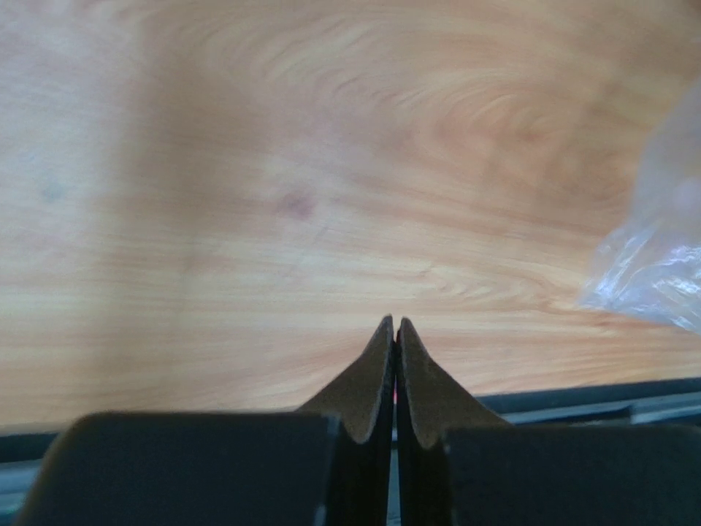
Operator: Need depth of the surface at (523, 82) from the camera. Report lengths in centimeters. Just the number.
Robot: 22.8
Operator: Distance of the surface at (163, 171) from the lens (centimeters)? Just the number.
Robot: 19.1
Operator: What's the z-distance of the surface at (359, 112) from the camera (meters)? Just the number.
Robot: 0.207
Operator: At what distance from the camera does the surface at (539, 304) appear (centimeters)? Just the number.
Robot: 30.3
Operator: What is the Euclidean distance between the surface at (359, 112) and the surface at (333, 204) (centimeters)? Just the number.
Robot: 4.2
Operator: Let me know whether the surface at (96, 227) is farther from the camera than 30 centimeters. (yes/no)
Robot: No.
